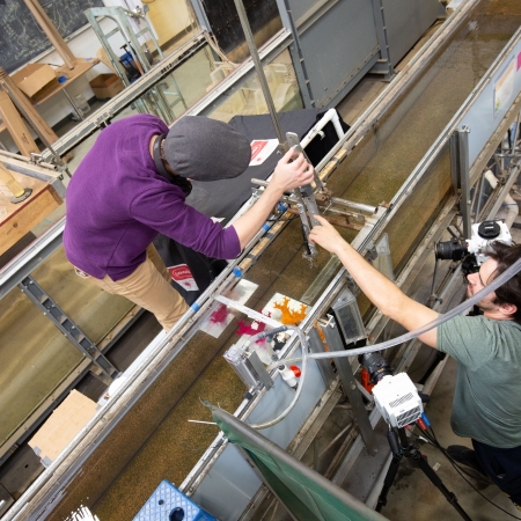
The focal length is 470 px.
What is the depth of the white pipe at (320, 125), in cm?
253.8
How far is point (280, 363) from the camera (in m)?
1.41
